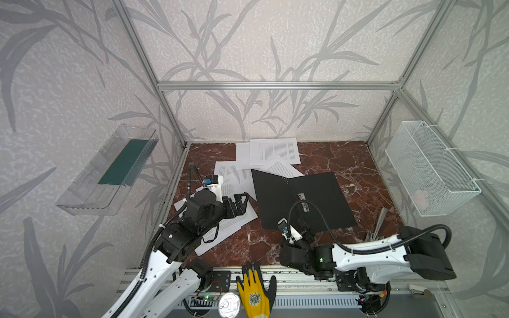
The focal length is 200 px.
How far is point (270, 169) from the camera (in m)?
1.104
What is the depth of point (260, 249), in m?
0.835
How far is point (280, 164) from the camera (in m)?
1.123
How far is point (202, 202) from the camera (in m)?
0.488
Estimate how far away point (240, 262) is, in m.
0.804
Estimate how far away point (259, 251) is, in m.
0.833
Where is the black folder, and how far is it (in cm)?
(317, 199), 99.6 cm
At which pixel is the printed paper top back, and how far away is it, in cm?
(262, 151), 119.1 cm
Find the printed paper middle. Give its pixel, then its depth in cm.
(222, 169), 110.5 cm
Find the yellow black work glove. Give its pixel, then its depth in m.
(251, 279), 0.738 m
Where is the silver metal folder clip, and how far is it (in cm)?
(301, 195), 99.5 cm
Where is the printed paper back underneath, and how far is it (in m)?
(242, 150), 1.189 m
